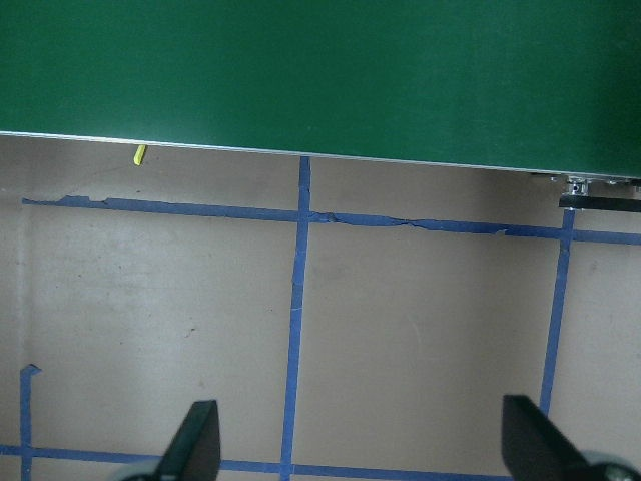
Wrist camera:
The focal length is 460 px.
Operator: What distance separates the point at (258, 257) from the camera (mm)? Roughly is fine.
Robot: 421mm
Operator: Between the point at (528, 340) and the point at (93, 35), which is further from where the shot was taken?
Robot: the point at (528, 340)
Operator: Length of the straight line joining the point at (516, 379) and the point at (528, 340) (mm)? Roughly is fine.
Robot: 39mm
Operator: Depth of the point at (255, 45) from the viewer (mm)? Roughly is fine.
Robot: 333mm
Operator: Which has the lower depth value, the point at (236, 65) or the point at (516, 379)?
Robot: the point at (236, 65)
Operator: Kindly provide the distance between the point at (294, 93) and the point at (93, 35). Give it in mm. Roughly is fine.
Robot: 150mm
